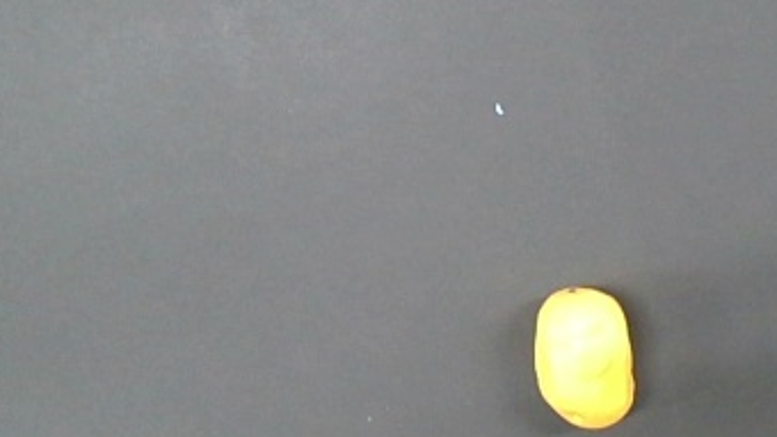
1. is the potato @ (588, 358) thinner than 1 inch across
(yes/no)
No
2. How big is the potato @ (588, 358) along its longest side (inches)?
3.5 inches
